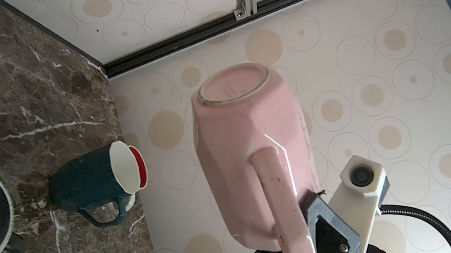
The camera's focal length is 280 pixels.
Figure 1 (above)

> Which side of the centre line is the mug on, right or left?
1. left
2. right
1
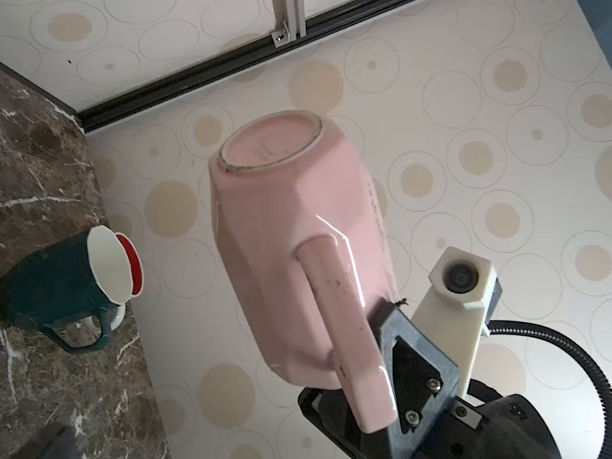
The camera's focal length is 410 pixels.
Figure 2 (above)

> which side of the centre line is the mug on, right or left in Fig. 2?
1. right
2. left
2
